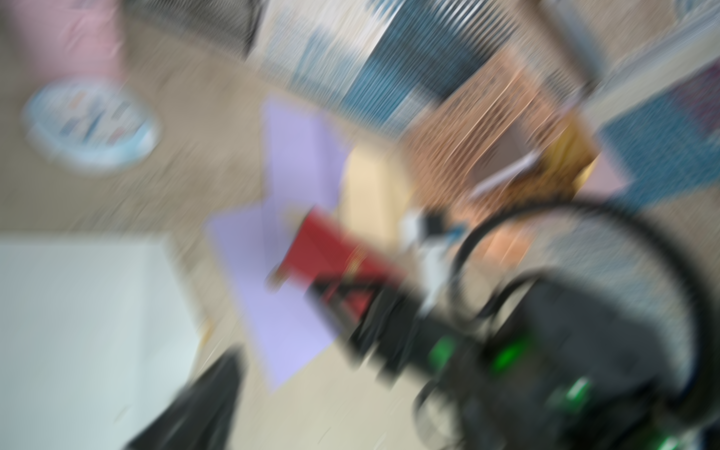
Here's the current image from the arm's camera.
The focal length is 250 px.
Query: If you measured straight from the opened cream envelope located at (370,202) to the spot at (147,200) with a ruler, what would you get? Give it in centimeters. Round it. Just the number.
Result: 36
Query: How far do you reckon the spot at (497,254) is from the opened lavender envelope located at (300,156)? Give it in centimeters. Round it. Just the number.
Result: 54
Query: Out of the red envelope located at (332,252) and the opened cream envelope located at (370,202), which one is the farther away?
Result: opened cream envelope
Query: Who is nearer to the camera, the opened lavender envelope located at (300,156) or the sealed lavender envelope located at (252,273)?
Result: sealed lavender envelope
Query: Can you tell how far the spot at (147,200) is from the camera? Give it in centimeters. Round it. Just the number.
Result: 30
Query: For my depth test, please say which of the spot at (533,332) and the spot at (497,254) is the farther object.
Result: spot at (497,254)
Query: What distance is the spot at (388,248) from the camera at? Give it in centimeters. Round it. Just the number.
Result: 49
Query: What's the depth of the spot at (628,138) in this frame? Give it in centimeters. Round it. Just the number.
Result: 59
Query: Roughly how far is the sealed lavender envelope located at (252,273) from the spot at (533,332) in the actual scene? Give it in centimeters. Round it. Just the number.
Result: 30
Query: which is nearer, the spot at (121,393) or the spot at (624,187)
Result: spot at (121,393)
